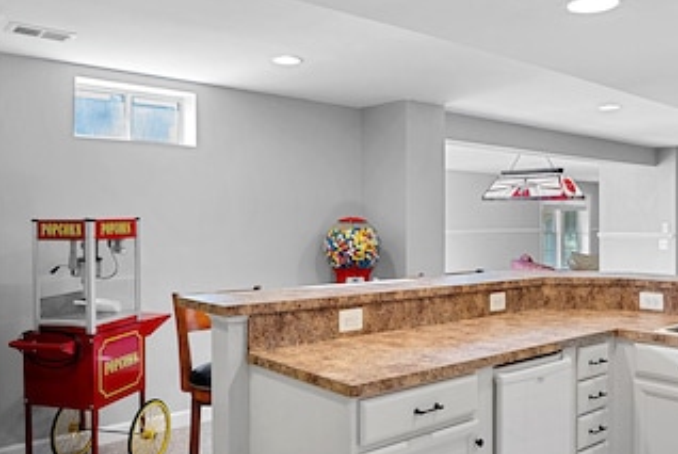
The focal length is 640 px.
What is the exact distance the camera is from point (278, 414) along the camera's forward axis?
89.4 inches

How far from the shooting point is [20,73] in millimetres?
3957

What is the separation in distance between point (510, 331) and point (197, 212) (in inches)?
102

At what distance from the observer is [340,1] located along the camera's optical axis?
7.30ft

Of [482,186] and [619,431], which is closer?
[619,431]

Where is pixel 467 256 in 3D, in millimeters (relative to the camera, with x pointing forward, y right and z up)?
(11455, 2330, -532)

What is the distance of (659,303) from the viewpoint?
342 cm

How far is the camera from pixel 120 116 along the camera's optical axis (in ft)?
14.5

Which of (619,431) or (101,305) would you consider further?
(101,305)

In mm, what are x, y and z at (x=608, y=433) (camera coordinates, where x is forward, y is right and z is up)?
(2887, 1234, -942)

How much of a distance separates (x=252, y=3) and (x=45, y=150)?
1856 mm

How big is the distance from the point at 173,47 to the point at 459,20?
6.27 ft

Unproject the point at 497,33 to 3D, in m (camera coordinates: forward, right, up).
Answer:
(2.54, 0.64, 0.77)

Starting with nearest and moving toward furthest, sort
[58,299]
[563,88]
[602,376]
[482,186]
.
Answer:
[602,376] < [58,299] < [563,88] < [482,186]

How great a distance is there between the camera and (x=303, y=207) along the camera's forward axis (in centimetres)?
521

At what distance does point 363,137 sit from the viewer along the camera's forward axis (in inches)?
218

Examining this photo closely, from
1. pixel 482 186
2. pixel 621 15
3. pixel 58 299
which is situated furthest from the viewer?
pixel 482 186

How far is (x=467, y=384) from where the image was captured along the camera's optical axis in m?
2.24

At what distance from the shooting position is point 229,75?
171 inches

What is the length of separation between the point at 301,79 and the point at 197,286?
1644mm

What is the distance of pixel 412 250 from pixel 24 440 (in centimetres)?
302

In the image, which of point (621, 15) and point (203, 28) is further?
point (203, 28)

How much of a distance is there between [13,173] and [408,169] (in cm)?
279
